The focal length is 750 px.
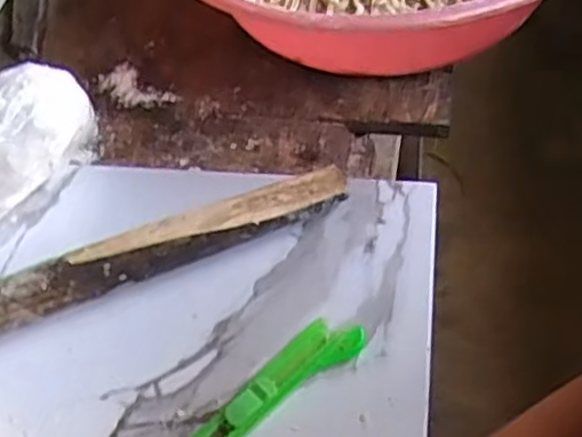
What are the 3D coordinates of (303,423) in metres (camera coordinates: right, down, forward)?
(0.008, 0.125, 0.471)

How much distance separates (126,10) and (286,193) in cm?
32.6

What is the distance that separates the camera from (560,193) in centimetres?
176.8

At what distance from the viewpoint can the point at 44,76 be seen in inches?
23.23

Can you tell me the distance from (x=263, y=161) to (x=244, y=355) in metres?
0.175

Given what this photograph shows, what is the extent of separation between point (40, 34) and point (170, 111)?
7.12 inches

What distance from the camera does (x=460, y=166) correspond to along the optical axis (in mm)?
1706

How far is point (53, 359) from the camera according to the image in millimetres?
521

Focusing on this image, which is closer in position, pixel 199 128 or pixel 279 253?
pixel 279 253

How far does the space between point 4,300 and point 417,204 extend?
0.298 m

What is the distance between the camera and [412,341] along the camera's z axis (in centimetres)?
50.2

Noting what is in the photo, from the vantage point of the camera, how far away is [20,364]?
52.1 centimetres

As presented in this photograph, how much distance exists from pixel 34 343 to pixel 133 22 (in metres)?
0.362

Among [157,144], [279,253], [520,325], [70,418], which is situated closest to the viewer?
[70,418]

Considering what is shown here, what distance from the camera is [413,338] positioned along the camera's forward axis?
1.650 ft

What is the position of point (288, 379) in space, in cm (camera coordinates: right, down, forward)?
(-0.1, 10.1, 48.5)

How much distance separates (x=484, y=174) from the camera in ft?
5.672

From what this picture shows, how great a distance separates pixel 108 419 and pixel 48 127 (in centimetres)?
23.0

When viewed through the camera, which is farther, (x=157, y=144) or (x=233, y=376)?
(x=157, y=144)

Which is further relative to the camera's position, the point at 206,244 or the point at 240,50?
the point at 240,50

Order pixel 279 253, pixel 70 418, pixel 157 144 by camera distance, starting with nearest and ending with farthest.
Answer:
1. pixel 70 418
2. pixel 279 253
3. pixel 157 144

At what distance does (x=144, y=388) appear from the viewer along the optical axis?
503 mm

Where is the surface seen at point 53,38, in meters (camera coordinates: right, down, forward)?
(-0.236, -0.179, 0.745)
